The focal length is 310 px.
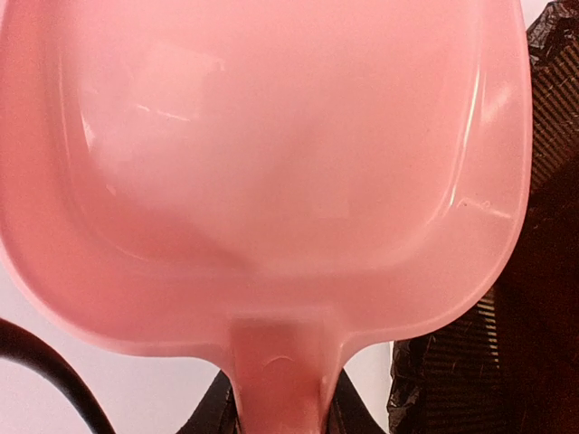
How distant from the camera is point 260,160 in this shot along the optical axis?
0.08 m

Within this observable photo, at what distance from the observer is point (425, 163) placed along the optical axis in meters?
0.09

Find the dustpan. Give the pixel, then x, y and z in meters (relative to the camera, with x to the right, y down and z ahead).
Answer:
(271,163), at (-0.002, -0.013, 0.081)

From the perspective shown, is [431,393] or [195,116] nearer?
[195,116]

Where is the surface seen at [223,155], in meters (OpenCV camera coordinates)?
(-0.015, -0.015, 0.079)

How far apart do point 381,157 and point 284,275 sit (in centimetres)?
4.3

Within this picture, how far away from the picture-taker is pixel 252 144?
3.12 inches

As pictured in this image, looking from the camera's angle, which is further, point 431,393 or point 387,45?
point 431,393

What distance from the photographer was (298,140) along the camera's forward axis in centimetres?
8.1

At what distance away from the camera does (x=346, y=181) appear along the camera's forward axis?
0.08m

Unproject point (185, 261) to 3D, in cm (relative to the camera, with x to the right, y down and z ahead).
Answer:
(-2.7, 1.4, 8.4)

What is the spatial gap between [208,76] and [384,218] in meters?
0.06

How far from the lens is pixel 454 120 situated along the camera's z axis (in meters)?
0.08

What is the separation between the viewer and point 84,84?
6.9cm

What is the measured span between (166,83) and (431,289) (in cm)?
8.9

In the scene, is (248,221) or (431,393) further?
(431,393)

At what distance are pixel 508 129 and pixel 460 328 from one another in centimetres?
16.8

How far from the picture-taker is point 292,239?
86 millimetres
